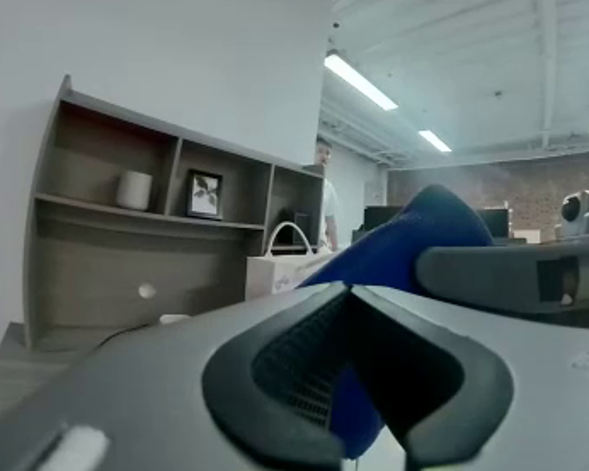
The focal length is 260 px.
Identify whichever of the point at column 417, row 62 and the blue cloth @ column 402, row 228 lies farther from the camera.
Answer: The point at column 417, row 62 is the farther one.
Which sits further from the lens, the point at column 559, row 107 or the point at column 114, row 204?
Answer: The point at column 559, row 107 is deeper.
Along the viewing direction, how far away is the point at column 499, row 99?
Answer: Roughly 8.1 feet.
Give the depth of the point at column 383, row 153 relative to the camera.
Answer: Depth: 16.3 feet.
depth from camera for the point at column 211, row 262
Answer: 2.9 feet or so.
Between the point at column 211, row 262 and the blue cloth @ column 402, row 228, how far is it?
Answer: Around 2.7 feet, point to point.
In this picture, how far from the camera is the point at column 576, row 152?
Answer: Looks like 9.7 feet.
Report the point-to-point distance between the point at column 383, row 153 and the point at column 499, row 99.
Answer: Roughly 8.8 feet in a straight line.
